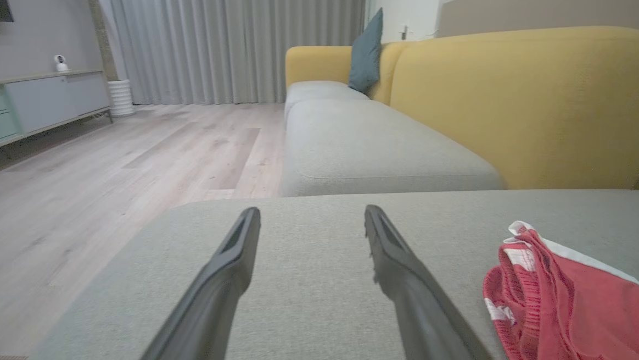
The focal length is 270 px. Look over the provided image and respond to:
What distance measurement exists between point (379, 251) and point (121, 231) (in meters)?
1.185

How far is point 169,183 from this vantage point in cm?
134.2

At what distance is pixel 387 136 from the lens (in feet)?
2.719

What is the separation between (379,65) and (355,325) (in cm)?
179.8

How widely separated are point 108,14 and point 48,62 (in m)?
1.256

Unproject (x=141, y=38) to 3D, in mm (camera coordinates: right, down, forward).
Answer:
(-2208, -1756, 3243)

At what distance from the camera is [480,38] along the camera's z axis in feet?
3.005

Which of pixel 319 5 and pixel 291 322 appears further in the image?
pixel 319 5

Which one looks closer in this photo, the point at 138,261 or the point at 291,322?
the point at 291,322

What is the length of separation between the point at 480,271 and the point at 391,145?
50.8 cm

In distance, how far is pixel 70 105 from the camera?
2.013m

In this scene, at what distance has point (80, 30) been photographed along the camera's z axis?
252.5cm

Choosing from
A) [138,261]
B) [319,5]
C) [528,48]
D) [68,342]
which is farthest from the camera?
[319,5]

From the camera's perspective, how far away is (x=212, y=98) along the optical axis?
3603 mm

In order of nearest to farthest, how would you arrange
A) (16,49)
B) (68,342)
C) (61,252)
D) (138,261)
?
(68,342) → (138,261) → (61,252) → (16,49)

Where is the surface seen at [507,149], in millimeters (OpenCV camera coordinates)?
(502, -82, 725)

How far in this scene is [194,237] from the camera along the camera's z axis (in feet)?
1.185

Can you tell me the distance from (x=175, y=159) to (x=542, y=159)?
1.776 m

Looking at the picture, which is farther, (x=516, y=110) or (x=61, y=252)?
(x=61, y=252)

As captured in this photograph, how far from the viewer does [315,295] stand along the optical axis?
26.4 cm

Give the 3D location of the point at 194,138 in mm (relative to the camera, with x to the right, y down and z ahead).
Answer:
(-990, -326, 2091)

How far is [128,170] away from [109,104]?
60.41 inches

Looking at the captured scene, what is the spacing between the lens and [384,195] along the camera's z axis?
1.584 feet
